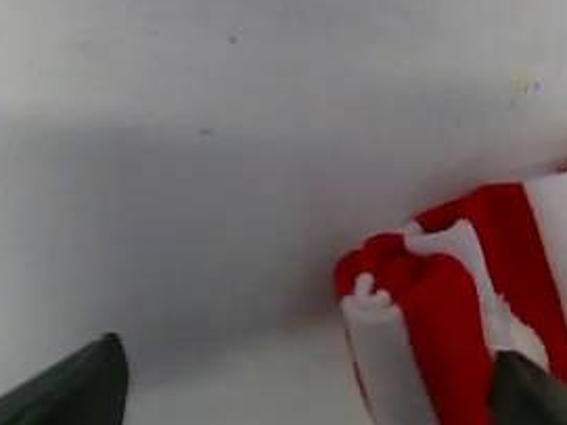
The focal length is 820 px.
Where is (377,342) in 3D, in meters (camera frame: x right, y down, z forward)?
(0.019, 0.026, 0.160)

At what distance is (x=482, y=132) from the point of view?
0.551ft

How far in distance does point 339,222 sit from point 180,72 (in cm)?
4.5

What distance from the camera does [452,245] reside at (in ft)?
0.556

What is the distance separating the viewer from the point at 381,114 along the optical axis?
161mm

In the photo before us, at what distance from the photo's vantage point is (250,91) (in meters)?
0.152

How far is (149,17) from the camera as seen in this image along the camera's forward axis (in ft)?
0.466

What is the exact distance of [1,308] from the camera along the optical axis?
157mm

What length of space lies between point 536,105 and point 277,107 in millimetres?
56

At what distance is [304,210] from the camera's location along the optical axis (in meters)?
0.165

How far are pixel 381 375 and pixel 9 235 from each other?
0.075m

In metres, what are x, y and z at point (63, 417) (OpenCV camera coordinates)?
(-0.031, 0.029, 0.117)

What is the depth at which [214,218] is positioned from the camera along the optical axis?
0.161 m

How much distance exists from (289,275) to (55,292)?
46 millimetres

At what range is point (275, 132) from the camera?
15.6 centimetres

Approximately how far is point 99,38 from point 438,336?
8.2cm

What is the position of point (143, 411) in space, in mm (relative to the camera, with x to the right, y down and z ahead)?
(-30, 43, 175)
